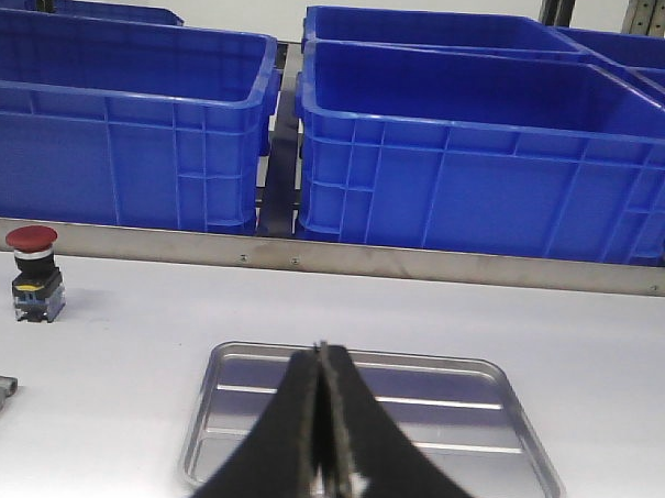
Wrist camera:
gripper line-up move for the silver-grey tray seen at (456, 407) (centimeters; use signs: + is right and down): +10.5, +18.8
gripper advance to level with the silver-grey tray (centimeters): 24.1
